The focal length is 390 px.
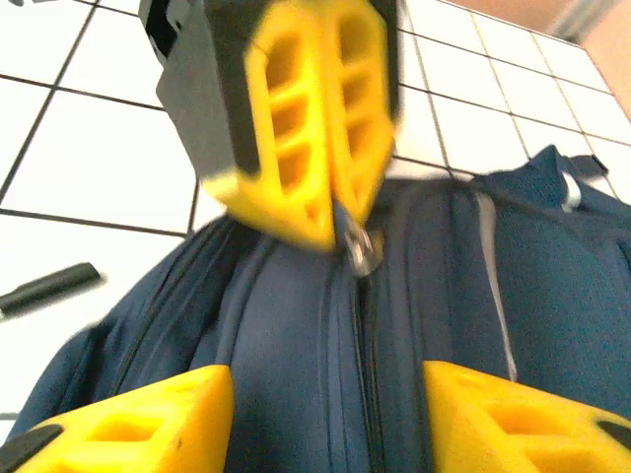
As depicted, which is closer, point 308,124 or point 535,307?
point 308,124

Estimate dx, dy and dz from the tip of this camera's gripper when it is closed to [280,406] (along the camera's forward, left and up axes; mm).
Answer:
(26, 13, -16)

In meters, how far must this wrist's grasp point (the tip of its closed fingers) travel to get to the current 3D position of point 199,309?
0.071

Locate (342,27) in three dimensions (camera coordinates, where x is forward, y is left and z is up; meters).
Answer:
(0.094, -0.007, 0.052)

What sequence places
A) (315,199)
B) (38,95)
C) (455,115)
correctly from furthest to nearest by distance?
(455,115) > (38,95) > (315,199)

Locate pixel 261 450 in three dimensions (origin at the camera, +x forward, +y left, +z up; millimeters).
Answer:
(115, 16, -62)

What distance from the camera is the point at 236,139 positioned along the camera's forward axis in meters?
0.084

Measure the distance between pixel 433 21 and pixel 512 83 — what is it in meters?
0.121

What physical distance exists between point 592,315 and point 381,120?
15.7 centimetres

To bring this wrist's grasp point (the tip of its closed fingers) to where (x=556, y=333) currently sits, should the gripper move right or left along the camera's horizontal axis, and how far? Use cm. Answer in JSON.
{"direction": "right", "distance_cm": 11.3}

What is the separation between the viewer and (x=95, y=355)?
0.143m

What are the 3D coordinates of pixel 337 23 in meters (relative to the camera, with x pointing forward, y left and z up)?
(0.090, -0.005, 0.051)

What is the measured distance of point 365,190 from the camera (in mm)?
112

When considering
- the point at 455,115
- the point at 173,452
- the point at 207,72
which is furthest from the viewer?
the point at 455,115

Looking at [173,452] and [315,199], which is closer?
[173,452]

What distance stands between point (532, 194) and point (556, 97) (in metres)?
0.248

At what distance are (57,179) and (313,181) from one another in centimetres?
19.5

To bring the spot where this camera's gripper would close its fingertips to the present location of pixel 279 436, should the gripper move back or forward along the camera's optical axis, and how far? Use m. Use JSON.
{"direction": "forward", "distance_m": 0.022}

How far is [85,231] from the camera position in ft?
0.702

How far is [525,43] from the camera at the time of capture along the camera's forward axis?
1.684 feet

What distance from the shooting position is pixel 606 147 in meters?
0.435

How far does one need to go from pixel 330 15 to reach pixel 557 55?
582mm

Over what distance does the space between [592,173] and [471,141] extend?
0.135 m

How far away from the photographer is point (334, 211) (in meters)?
0.109

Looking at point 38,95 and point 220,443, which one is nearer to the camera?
point 220,443

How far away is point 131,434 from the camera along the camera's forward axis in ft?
0.237

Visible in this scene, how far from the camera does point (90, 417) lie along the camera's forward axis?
67mm
